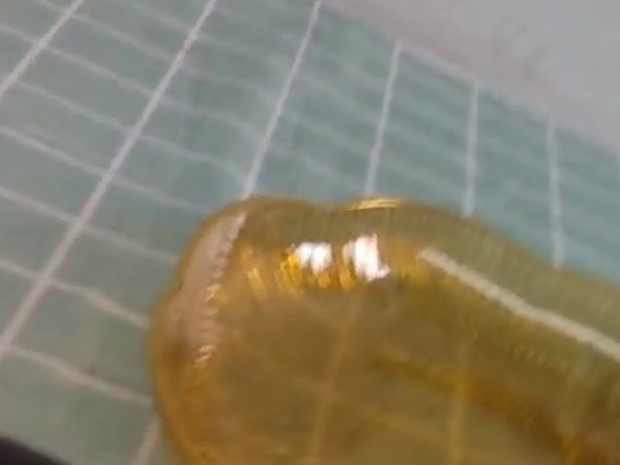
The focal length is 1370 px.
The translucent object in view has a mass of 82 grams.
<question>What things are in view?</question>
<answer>A translucent amber object, a green surface with white grid lines, and a pale area behind it.</answer>
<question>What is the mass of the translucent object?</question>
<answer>82 grams</answer>
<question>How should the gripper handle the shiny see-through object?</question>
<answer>Grip it gently but firmly, since its smooth, glossy surface may be slippery.</answer>
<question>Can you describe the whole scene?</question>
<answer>A glossy, see-through amber object with a wavy edge rests on a green surface marked with a grid of white lines. Bright reflections shine on the object, and the grid lines show through it. A plain pale area is visible at the upper right.</answer>
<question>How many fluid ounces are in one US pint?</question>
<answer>16 fluid ounces</answer>
<question>If I'm looking through this camera, how far away is the point at <434, 365>? Tell me briefly.</question>
<answer>Estimated at 490 mm.</answer>
